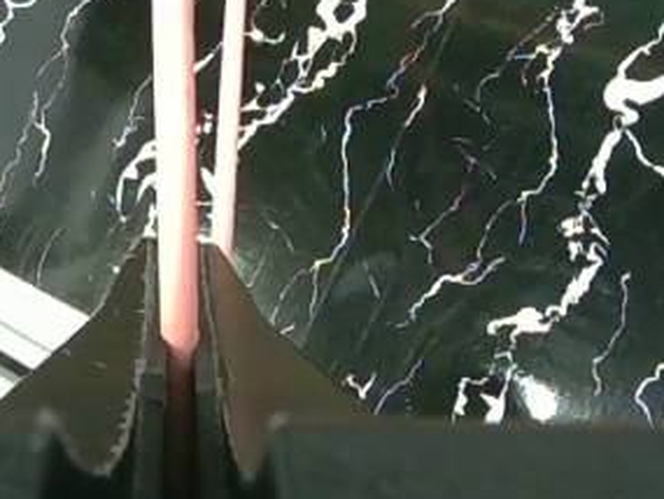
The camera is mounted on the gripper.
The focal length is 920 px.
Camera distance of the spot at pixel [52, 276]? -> 41 cm
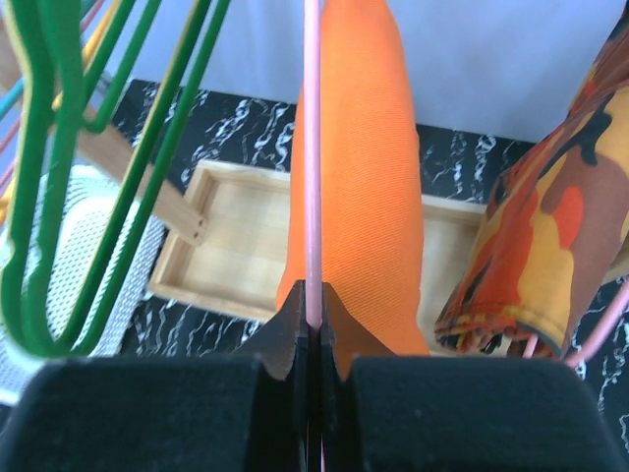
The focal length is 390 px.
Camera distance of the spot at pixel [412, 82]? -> 60 cm
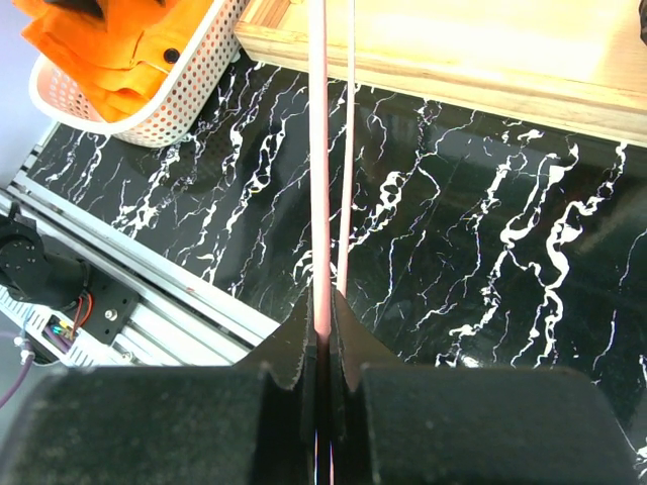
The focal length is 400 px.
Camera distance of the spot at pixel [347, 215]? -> 42 cm
